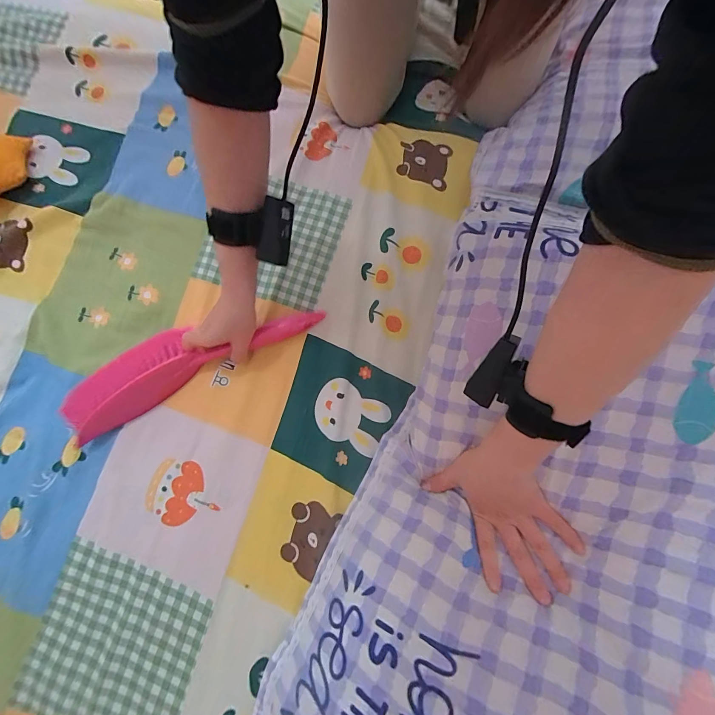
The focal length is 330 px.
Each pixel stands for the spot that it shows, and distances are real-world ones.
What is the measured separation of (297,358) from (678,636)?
19.41 inches

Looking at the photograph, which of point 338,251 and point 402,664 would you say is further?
point 338,251

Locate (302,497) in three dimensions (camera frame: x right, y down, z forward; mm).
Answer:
(-74, 188, 447)

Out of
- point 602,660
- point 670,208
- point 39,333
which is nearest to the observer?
point 670,208

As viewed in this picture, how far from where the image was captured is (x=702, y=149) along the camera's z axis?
0.163 m

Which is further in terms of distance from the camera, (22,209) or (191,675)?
(22,209)

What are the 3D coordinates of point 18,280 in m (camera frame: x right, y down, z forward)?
(-0.544, -0.124, 0.537)

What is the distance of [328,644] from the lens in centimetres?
35.4

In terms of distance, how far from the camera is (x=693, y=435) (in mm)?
324

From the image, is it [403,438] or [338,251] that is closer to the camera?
[403,438]

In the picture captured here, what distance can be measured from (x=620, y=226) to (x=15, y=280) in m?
0.779

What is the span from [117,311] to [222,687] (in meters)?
0.530

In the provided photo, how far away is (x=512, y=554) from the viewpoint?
364 millimetres

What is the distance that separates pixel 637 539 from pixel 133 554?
58.2 cm

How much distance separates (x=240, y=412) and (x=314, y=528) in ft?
0.609

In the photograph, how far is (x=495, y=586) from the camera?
350 mm

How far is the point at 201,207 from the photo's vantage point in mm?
542

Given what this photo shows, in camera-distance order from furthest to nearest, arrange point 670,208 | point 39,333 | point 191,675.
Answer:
point 39,333 → point 191,675 → point 670,208

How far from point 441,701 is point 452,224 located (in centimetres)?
56.4

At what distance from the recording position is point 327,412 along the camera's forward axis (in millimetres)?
467

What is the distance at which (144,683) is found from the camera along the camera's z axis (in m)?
0.404

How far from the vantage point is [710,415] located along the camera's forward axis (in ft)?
1.058

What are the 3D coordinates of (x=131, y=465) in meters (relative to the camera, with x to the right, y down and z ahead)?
(-0.313, 0.150, 0.464)
